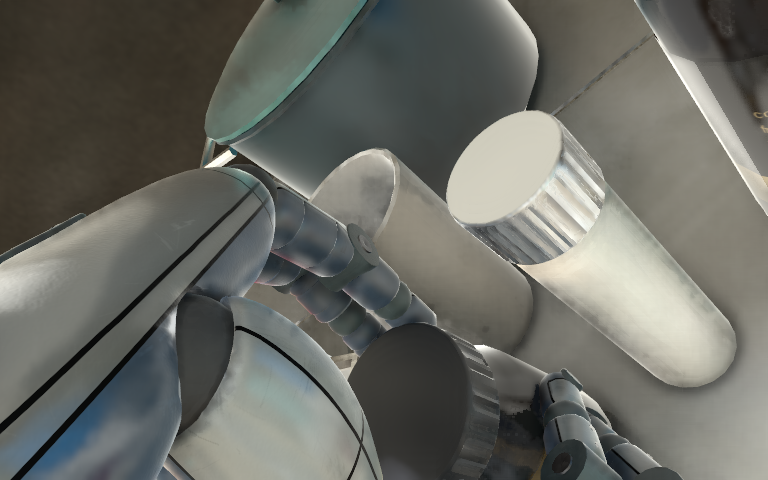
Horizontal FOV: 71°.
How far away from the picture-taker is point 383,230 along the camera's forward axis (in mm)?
203

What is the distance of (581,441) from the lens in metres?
0.149

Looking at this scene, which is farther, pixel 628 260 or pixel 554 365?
pixel 554 365

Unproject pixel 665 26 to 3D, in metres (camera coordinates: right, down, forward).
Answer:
(0.058, -0.044, 0.111)

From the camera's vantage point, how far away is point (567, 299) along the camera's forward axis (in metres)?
0.163

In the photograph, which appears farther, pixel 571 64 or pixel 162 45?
pixel 162 45

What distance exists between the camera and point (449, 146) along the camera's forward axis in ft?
1.057

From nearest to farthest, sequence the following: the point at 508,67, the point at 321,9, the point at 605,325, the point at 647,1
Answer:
the point at 647,1, the point at 605,325, the point at 321,9, the point at 508,67

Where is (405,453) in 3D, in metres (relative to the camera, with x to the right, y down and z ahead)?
(0.006, 0.061, 0.156)

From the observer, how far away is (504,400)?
16.8cm

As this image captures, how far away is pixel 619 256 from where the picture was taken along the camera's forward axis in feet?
0.485

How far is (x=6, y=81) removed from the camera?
1.703ft

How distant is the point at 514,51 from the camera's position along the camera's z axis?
0.333m

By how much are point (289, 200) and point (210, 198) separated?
0.118 feet

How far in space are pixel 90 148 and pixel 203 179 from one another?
0.549m

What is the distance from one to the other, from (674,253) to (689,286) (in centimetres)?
6.3

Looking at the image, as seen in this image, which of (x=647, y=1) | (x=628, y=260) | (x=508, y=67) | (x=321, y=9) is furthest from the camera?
(x=508, y=67)

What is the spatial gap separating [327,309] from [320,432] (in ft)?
0.320

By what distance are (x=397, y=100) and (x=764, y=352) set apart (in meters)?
0.203

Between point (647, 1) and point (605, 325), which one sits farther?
point (605, 325)

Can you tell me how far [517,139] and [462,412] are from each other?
7.5 cm

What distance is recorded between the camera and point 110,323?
6.7 centimetres

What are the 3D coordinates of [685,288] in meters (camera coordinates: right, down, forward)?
(0.095, 0.015, 0.171)
